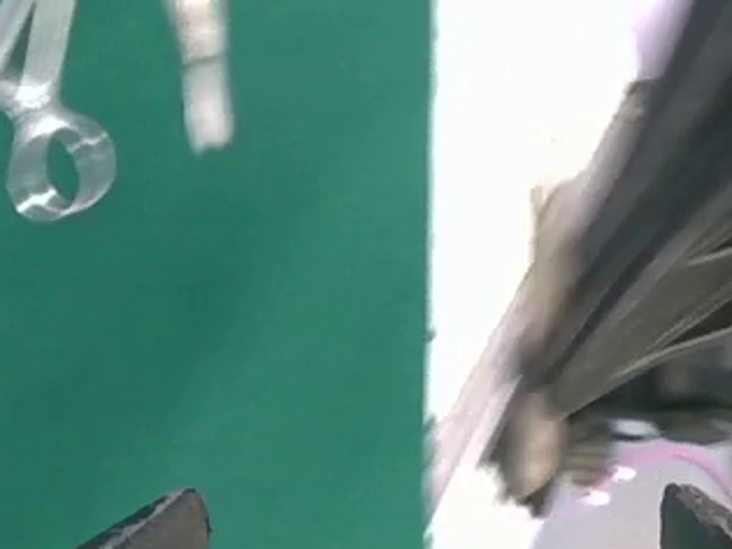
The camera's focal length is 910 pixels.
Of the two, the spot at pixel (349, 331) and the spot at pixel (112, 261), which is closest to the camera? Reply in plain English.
Between the spot at pixel (349, 331) and the spot at pixel (112, 261), the lens is nearest to the spot at pixel (112, 261).
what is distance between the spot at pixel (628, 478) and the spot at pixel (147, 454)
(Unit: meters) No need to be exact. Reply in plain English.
The vector from the spot at pixel (628, 478) to the spot at pixel (147, 454) has a length of 0.45 meters.
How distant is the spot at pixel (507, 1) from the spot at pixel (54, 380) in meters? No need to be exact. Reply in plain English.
The spot at pixel (507, 1) lies at a distance from the spot at pixel (54, 380) of about 0.37 meters.
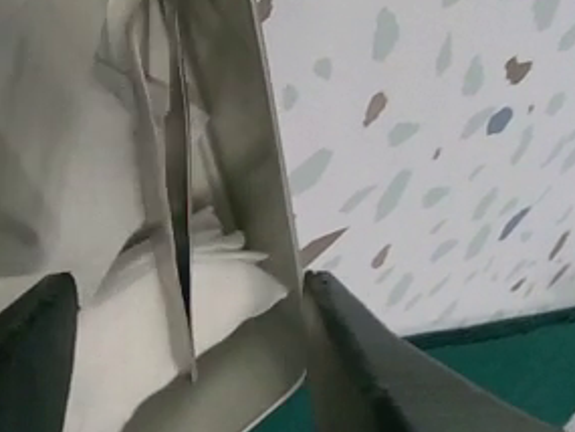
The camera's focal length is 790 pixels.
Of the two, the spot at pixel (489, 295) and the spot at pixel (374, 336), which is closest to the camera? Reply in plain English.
Between the spot at pixel (489, 295) and the spot at pixel (374, 336), the lens is nearest to the spot at pixel (374, 336).
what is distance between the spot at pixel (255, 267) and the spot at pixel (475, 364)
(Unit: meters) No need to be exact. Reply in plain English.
The vector from the spot at pixel (255, 267) to the spot at pixel (475, 364) has a length of 0.25 meters.
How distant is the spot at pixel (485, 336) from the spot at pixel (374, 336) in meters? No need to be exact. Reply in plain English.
The spot at pixel (485, 336) lies at a distance from the spot at pixel (374, 336) of about 0.33 meters.
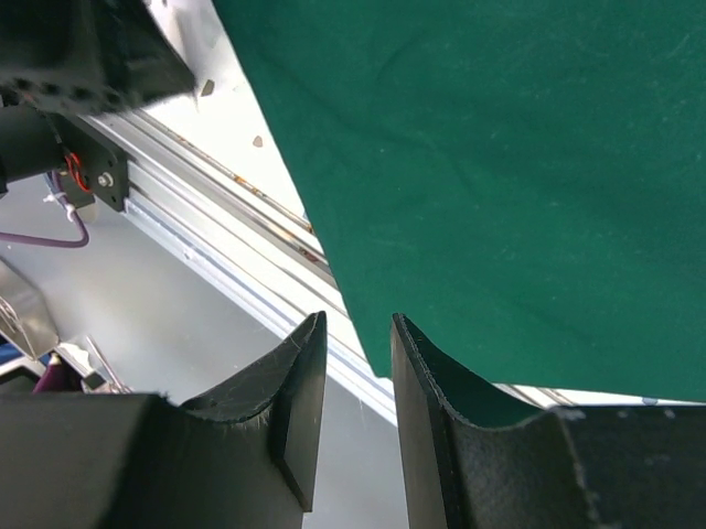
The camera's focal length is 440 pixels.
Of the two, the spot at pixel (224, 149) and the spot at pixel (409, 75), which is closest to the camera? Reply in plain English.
Between the spot at pixel (224, 149) and the spot at pixel (409, 75), the lens is nearest to the spot at pixel (409, 75).
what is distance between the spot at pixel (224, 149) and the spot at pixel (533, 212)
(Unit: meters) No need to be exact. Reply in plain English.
The vector from the spot at pixel (224, 149) to the spot at pixel (533, 212) has a length of 0.22 meters.
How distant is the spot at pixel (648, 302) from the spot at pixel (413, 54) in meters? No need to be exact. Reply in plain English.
The spot at pixel (648, 302) lies at a distance from the spot at pixel (413, 54) of about 0.16 meters.
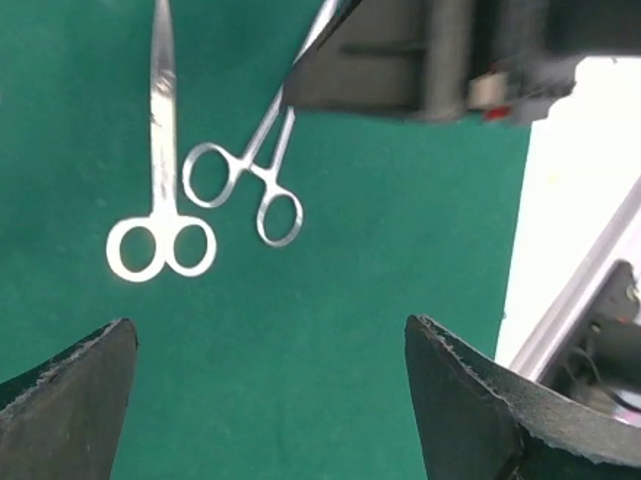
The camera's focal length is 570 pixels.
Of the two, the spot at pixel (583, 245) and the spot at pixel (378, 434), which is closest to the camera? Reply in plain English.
Between the spot at pixel (583, 245) and the spot at pixel (378, 434), the lens is nearest to the spot at pixel (378, 434).
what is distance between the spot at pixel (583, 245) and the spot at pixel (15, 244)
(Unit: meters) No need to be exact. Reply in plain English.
The vector from the spot at pixel (583, 245) to the spot at pixel (15, 244) has a length of 0.49 meters.
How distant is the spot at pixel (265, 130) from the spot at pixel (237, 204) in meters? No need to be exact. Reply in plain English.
The spot at pixel (265, 130) lies at a distance from the spot at pixel (237, 204) of about 0.04 meters.
